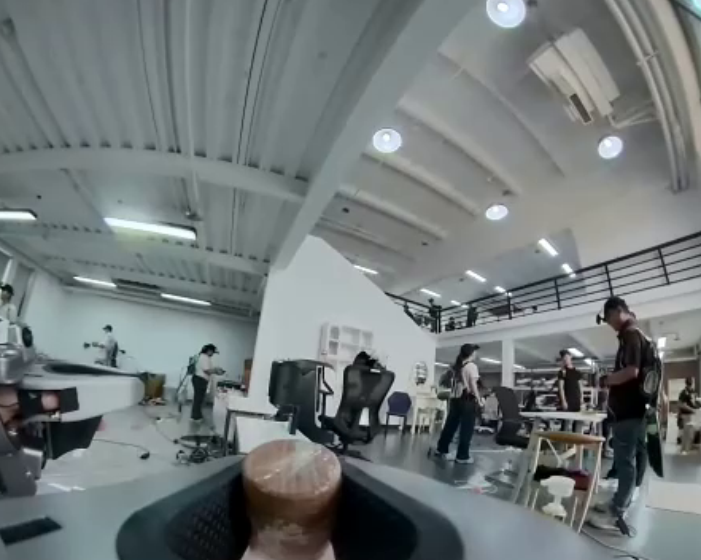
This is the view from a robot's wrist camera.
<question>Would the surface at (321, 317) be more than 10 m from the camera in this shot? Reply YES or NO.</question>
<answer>NO</answer>
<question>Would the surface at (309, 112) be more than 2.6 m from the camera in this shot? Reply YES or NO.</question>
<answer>NO</answer>
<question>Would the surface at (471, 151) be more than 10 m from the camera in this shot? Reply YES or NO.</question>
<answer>NO</answer>
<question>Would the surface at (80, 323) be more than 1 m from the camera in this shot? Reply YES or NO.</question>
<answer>YES</answer>
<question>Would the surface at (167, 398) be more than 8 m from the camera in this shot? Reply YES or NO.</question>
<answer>NO</answer>
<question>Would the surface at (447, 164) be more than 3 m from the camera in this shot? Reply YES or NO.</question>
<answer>YES</answer>
